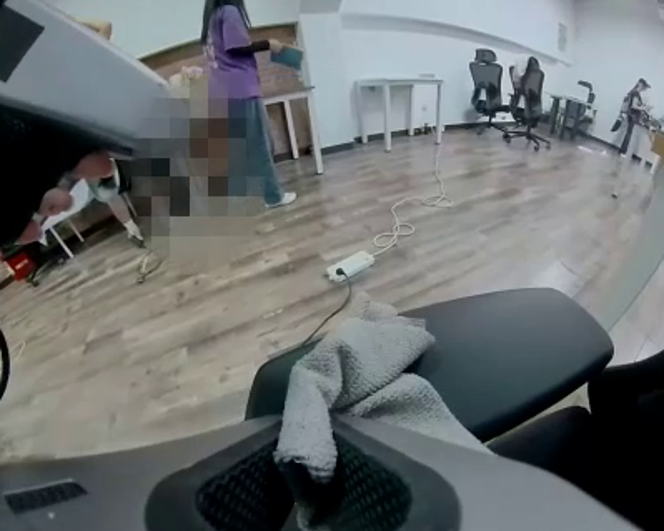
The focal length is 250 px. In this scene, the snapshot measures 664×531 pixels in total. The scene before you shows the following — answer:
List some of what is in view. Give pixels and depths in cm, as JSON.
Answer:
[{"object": "cloth", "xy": [348, 363], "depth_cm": 11.2}, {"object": "armrest", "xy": [521, 342], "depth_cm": 13.1}]

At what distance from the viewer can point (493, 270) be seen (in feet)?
3.512

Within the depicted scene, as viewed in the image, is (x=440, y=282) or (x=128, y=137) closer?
(x=128, y=137)

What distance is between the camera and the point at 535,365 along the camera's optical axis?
118mm

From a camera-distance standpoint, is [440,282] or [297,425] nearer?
[297,425]

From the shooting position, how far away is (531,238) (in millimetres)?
1238

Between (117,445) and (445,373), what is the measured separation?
3.568 feet

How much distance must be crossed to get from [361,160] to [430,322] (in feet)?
8.340

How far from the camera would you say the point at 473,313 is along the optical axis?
15.7cm

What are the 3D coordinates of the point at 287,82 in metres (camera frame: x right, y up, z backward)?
(-0.432, 1.896, -2.289)

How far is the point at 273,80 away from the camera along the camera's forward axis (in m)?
2.228

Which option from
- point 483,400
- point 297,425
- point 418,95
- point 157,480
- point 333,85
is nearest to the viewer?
point 157,480

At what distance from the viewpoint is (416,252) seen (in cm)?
122.5

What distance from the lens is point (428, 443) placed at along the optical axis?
0.234 ft

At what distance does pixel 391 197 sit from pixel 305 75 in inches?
66.14

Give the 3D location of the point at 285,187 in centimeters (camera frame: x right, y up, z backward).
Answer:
(-38.9, 67.0, -208.1)

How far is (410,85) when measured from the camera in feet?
8.980

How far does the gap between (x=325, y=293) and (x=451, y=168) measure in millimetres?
1817
